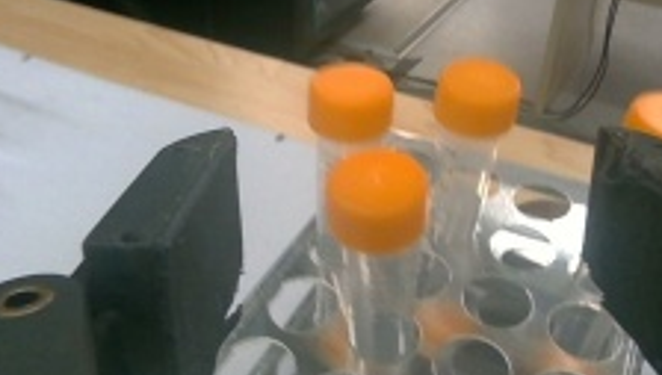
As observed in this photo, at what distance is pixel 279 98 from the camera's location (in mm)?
431

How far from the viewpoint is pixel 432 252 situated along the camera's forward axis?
0.613ft

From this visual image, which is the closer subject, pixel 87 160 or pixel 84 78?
pixel 87 160

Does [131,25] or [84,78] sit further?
[131,25]

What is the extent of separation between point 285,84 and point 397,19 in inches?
65.67

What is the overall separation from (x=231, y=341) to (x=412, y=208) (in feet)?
0.228

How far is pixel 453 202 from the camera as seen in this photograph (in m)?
0.180

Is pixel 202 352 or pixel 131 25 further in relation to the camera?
pixel 131 25

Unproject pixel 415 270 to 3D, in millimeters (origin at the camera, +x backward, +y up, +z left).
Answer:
(-142, -18, -19)

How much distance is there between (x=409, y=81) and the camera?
1737 mm

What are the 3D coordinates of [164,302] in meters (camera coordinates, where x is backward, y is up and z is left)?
(-0.074, -0.013, 0.019)

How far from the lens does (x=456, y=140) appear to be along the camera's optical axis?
0.531 ft

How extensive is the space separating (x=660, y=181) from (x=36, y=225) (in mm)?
292

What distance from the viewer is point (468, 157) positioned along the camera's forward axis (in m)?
0.165

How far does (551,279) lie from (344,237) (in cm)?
7.9

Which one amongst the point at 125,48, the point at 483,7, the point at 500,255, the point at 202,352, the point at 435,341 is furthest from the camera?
the point at 483,7

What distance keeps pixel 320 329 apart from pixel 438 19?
1.977 metres

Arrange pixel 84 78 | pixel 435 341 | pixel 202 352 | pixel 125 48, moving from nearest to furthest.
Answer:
pixel 202 352 < pixel 435 341 < pixel 84 78 < pixel 125 48

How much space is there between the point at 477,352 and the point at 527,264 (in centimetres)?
3.5

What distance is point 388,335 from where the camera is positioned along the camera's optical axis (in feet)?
0.538

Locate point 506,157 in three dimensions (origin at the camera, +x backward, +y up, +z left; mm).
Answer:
(-373, 17, -104)

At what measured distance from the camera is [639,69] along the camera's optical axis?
174.4cm

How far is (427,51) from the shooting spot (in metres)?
1.867
